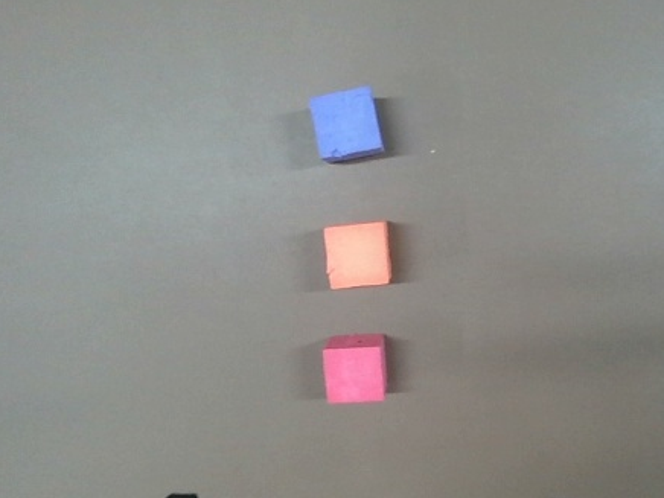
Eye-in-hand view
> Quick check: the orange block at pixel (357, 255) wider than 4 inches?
No.
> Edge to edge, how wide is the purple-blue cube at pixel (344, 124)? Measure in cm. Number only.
6.4
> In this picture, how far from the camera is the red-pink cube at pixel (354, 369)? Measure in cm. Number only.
61.4
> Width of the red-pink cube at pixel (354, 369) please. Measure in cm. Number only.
6.6
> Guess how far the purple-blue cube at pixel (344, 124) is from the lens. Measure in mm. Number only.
571
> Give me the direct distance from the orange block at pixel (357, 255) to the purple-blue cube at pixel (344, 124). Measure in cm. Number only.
12.7
